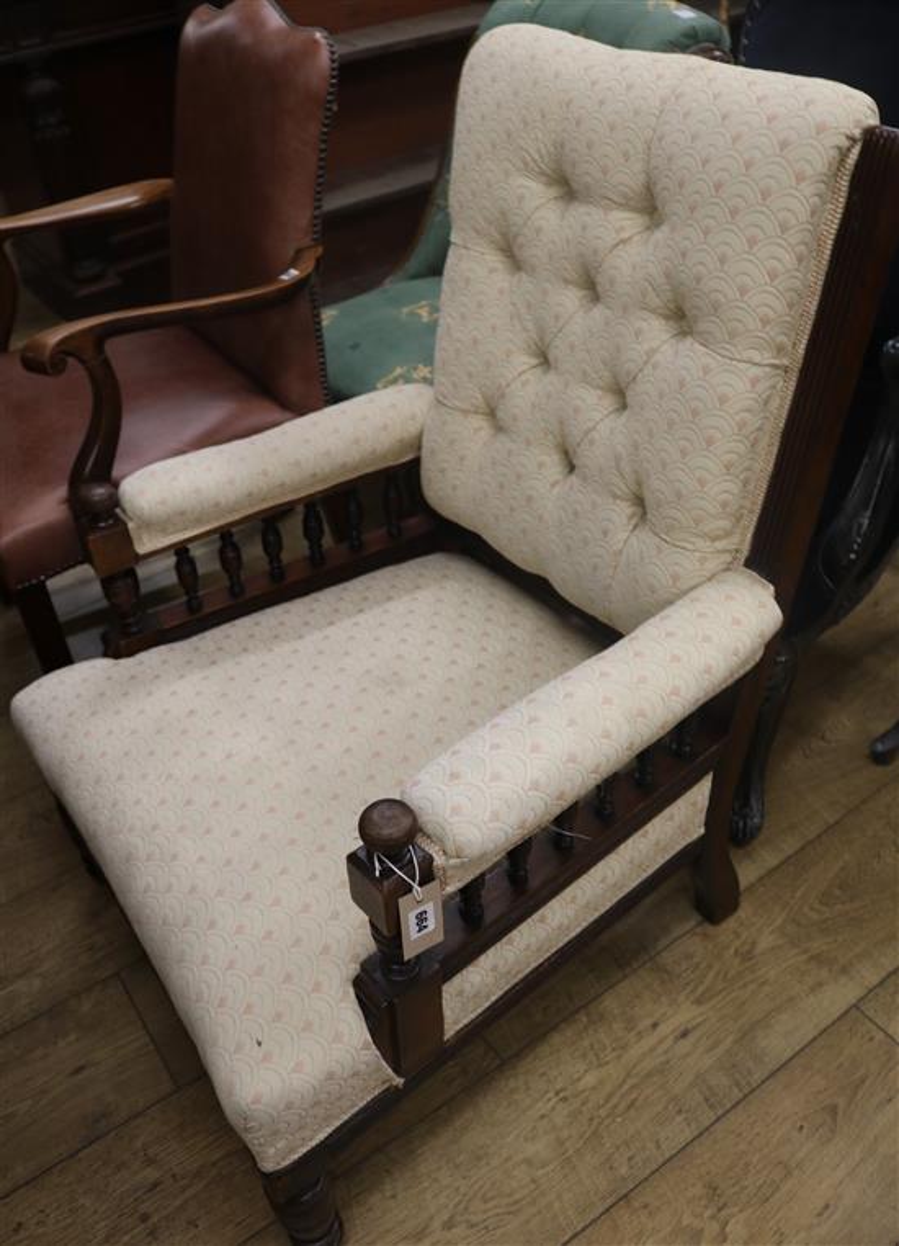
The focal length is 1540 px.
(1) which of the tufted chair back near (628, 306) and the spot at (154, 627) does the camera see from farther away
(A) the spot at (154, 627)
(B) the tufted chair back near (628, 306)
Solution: A
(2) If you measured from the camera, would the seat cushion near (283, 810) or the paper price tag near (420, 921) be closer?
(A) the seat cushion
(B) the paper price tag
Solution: B
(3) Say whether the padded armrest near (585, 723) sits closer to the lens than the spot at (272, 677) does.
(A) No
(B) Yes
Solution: B
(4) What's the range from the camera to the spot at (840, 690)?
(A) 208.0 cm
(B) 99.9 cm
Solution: A
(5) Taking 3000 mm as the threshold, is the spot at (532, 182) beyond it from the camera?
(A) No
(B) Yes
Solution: A
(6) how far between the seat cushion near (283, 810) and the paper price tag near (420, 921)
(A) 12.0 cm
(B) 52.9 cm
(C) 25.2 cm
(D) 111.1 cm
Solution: C
